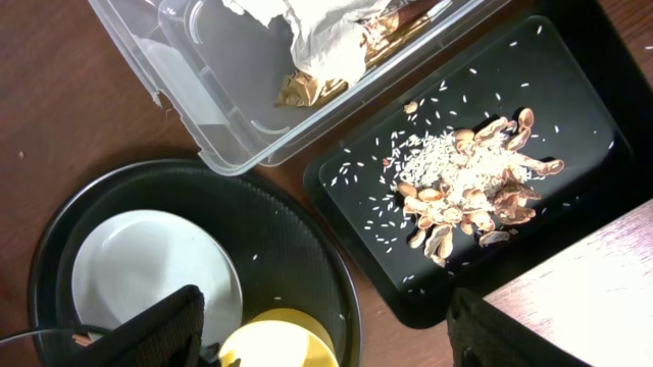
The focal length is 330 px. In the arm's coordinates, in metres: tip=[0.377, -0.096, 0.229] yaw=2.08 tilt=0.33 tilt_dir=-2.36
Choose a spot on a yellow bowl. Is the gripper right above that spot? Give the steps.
Yellow bowl: pixel (284, 341)
Spot straight below the gripper: (346, 191)
Gap right in the image ≈ -0.065 m
Gap up in the image ≈ -0.162 m
Image right, in the arm's axes = (cos(yaw), sin(yaw)) = (cos(2.08), sin(2.08)) = (-0.487, 0.873)
Image up, in the arm's axes = (-sin(yaw), cos(yaw)) = (-0.873, -0.487)
Move = gap right × image right + gap up × image up = -0.065 × (-0.487, 0.873) + (-0.162) × (-0.873, -0.487) = (0.173, 0.022) m
Goal = tip + move = (0.377, -0.096) + (0.173, 0.022) = (0.550, -0.074) m
Length of the move = √(0.173² + 0.022²) = 0.174 m
Lined up (within 0.02 m)? 0.174 ≥ 0.02, so no
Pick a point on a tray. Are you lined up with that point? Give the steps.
Tray: pixel (532, 60)
Spot straight below the gripper: (346, 191)
Gap right in the image ≈ 0.165 m
Gap up in the image ≈ 0.121 m
Image right, in the arm's axes = (cos(yaw), sin(yaw)) = (cos(2.08), sin(2.08)) = (-0.487, 0.873)
Image up, in the arm's axes = (-sin(yaw), cos(yaw)) = (-0.873, -0.487)
Move = gap right × image right + gap up × image up = 0.165 × (-0.487, 0.873) + 0.121 × (-0.873, -0.487) = (-0.186, 0.085) m
Goal = tip + move = (0.377, -0.096) + (-0.186, 0.085) = (0.191, -0.011) m
Length of the move = √((-0.186)² + 0.085²) = 0.205 m
Lined up (within 0.02 m)? 0.205 ≥ 0.02, so no
